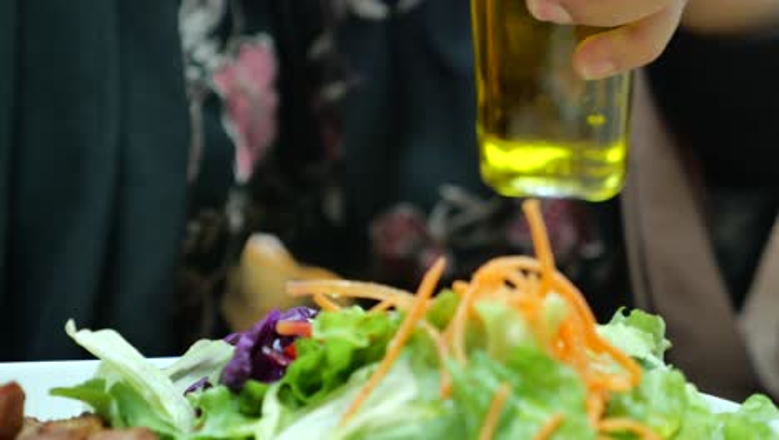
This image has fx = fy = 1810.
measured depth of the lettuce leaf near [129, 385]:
0.634 meters.
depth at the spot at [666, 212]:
0.900 meters.
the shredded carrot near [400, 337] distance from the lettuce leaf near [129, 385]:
0.115 meters.
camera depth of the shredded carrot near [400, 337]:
0.572 meters.
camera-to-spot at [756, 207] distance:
0.921 meters.
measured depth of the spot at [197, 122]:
0.864 meters.
